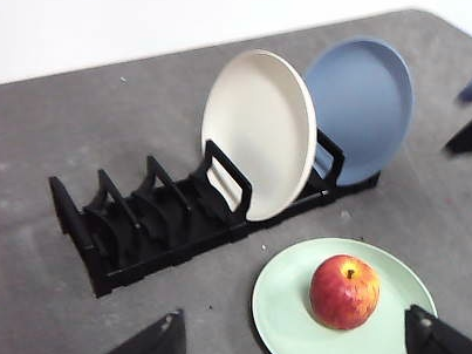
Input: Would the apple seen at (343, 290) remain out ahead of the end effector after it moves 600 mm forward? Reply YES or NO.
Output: NO
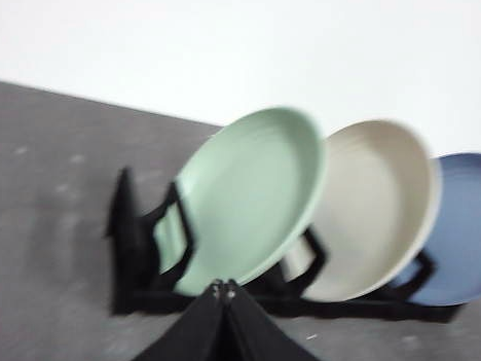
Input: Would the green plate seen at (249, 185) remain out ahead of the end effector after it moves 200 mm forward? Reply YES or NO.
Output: YES
